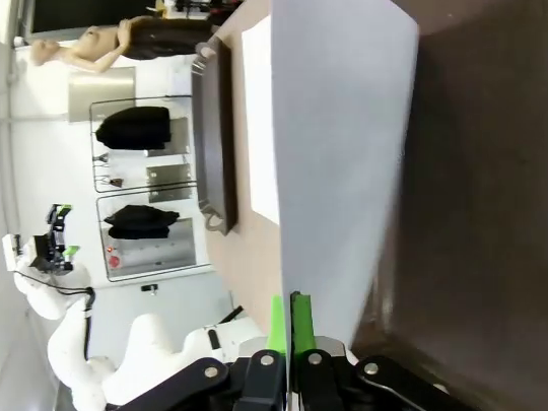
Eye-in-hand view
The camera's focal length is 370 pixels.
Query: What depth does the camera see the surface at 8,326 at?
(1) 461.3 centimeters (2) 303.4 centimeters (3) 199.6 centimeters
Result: 2
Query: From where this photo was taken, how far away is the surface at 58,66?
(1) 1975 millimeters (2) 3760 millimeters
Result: 2
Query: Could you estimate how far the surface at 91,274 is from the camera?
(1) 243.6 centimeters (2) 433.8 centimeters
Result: 2
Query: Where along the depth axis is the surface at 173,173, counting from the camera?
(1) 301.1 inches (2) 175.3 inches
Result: 2
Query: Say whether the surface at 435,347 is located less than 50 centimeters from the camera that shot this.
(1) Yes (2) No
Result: 1
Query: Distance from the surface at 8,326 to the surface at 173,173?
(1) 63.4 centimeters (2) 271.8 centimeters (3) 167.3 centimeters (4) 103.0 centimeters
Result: 2
